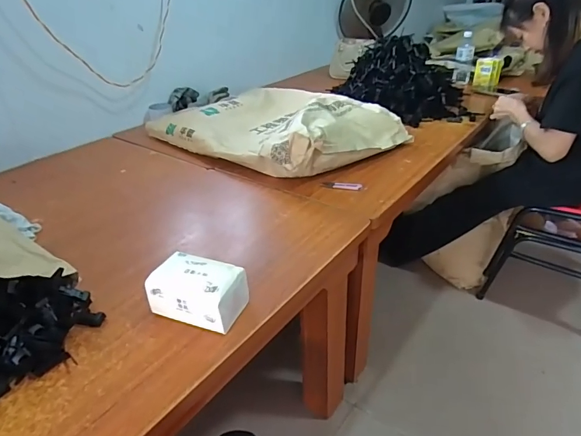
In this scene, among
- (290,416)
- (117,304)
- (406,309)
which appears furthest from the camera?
(406,309)

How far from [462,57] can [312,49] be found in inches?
27.28

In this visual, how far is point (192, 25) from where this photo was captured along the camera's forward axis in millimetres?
1455

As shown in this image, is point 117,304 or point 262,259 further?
point 262,259

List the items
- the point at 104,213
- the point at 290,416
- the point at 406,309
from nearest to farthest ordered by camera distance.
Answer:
the point at 104,213 < the point at 290,416 < the point at 406,309

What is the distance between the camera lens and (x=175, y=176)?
1101mm

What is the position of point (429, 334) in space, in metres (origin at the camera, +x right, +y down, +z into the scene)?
(0.412, 0.346, 1.210)

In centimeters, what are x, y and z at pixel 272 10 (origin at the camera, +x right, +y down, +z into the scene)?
(-8.0, -89.7, 176.2)

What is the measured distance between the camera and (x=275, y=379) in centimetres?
108.2

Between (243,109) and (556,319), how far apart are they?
4.196ft

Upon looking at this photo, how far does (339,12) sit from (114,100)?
127.5 cm

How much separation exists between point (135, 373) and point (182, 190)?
1.852 ft

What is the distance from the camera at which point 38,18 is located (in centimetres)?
104.4

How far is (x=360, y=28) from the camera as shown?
2.10 m

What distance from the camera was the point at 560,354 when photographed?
1.21 m

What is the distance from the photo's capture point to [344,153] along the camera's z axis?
102.7 cm

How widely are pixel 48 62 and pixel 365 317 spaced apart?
3.718 ft

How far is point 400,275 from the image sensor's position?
160.5 centimetres

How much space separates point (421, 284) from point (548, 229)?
488 millimetres

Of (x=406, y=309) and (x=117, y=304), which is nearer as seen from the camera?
(x=117, y=304)

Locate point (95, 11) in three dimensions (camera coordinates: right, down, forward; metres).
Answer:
(-0.571, -0.603, 1.191)

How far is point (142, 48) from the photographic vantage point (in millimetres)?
1327

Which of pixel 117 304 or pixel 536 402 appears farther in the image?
pixel 536 402
